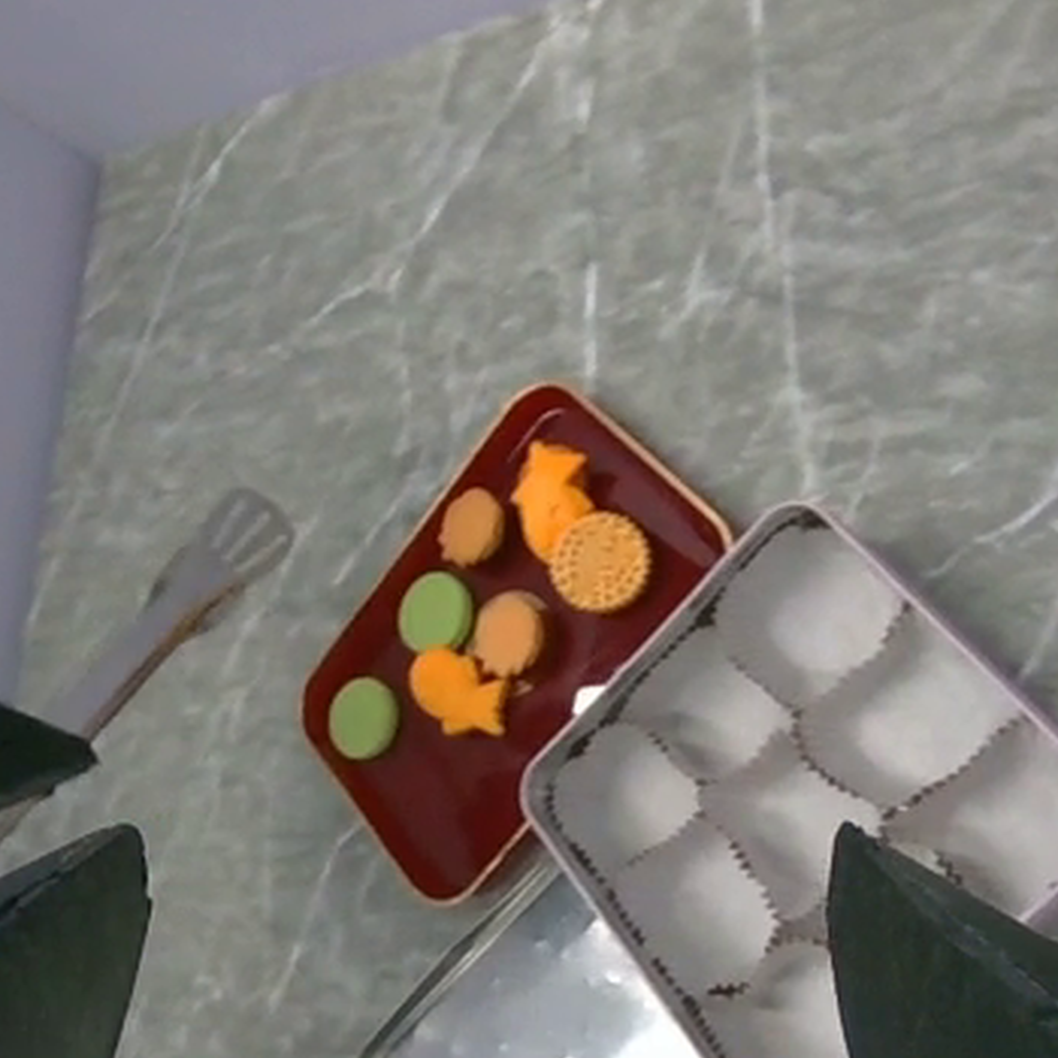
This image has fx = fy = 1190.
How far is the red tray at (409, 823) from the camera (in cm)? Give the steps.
Actual size: about 24.2 cm
Edges: (368, 821), (642, 445)
Size in the image = sqrt((642 - 368)^2 + (821 - 445)^2) = 465 px
Depth = focal length * actual size / size in the image = 1190 * 24.2 / 465 = 61.9 cm
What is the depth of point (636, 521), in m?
0.572
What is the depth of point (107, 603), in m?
0.817
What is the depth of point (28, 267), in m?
0.881
